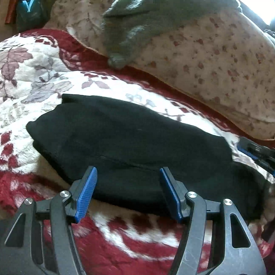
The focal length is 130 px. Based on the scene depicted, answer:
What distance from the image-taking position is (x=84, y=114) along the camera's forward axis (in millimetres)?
146

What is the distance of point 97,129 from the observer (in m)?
0.142

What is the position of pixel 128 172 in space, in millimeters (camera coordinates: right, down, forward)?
(-10, 37, 135)

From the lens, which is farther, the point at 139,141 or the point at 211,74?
the point at 211,74

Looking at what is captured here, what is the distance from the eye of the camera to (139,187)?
12.7cm

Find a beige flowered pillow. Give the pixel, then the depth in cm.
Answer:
(224, 70), 36.5 cm

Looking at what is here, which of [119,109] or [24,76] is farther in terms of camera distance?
[24,76]

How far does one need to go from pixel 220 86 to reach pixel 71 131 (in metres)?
0.490

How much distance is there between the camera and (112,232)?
11.2cm

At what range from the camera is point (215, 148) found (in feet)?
0.612

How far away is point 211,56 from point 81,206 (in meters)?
0.550

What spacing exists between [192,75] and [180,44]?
0.399 feet

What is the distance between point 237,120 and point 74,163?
0.569 metres

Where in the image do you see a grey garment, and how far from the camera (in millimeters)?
[129, 31], 323 millimeters

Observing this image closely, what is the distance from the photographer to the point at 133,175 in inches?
5.30

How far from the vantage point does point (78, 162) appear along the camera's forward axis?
11.7 centimetres

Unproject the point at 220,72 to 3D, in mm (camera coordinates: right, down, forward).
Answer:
(313, -241, 369)

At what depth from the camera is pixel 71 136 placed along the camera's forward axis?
0.123 m

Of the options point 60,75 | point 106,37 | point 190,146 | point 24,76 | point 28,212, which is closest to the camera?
point 28,212
